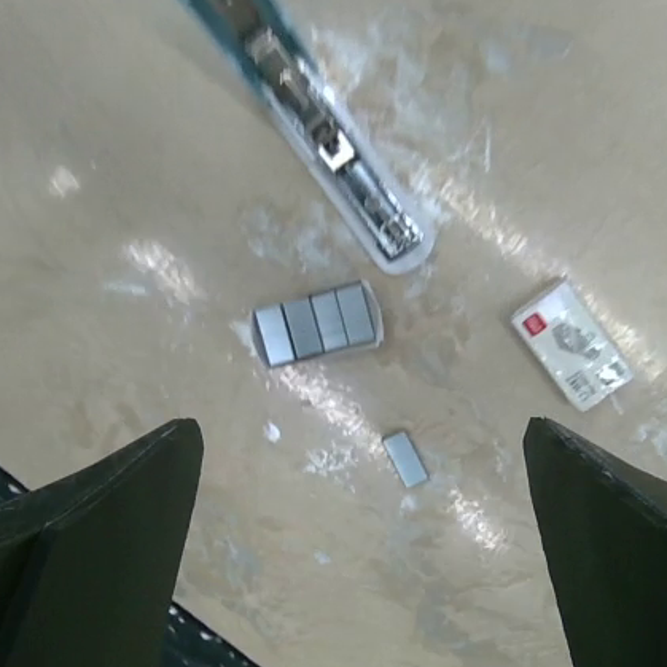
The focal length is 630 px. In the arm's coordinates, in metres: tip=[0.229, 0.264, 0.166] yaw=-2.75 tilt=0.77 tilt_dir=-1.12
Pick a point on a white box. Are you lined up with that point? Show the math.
White box: at (554, 323)
Spot straight below the gripper: (383, 359)
Error right in the image ≈ 0.077 m
Error up in the image ≈ 0.018 m
Image right, in the arm's axes = (cos(yaw), sin(yaw)) = (cos(-2.75), sin(-2.75)) = (-0.924, -0.382)
Image up, in the arm's axes = (-sin(yaw), cos(yaw)) = (0.382, -0.924)
Move = error right × image right + error up × image up = 0.077 × (-0.924, -0.382) + 0.018 × (0.382, -0.924) = (-0.064, -0.046) m
Goal = tip + move = (0.229, 0.264) + (-0.064, -0.046) = (0.165, 0.218) m
Distance to move = √((-0.064)² + (-0.046)²) = 0.079 m
Lined up (within 0.02 m)? 0.079 ≥ 0.02, so no
